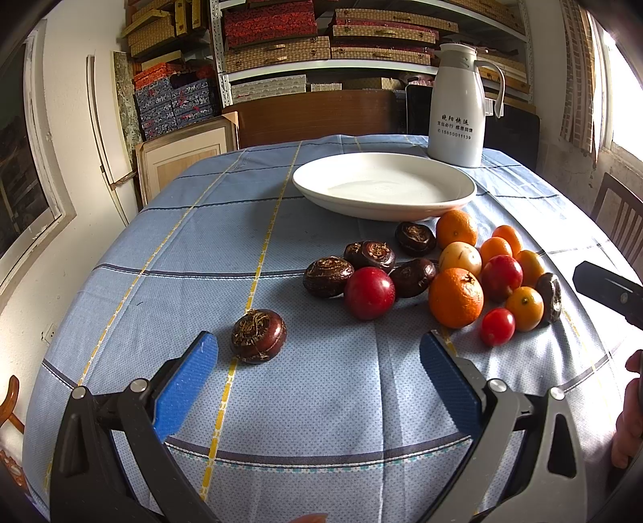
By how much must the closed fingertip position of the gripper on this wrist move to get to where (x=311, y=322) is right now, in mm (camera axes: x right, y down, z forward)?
(-5, 9, 56)

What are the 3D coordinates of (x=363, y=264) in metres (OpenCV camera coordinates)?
(0.038, 0.000, 0.206)

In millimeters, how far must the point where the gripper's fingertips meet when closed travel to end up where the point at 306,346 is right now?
46

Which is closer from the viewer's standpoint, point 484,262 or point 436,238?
point 484,262

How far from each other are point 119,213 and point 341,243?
138.9 centimetres

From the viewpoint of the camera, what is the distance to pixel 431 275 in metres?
0.174

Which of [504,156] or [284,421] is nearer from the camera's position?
[284,421]

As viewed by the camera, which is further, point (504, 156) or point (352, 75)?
point (352, 75)

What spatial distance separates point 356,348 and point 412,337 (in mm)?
42

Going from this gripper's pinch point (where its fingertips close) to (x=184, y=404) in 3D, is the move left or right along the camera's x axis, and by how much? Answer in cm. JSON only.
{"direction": "left", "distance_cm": 5.0}

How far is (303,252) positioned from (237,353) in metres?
0.133

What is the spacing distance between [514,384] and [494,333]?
4.3 centimetres

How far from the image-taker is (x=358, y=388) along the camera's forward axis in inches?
5.56

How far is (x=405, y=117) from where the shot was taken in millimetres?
1076

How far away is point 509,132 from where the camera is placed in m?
0.946

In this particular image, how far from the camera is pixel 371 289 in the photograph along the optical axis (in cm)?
16.8

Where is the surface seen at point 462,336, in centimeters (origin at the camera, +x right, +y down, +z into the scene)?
(11.0, 5.4, 15.9)

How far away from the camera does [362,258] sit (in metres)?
0.208

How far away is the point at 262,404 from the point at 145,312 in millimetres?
157

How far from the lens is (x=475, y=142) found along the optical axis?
0.418 metres

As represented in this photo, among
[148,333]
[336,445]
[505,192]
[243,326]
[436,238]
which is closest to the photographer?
[336,445]

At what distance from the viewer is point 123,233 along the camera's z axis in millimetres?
327

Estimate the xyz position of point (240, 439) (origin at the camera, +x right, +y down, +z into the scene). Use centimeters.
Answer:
(-4.6, 10.5, 11.6)

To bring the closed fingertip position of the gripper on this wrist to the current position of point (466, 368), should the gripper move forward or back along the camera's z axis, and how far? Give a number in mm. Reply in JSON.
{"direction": "back", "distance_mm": 58}

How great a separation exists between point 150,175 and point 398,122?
54.47 inches

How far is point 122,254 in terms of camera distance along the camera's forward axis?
27.9cm

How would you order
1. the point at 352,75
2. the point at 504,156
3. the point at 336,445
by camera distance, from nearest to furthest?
the point at 336,445 < the point at 504,156 < the point at 352,75
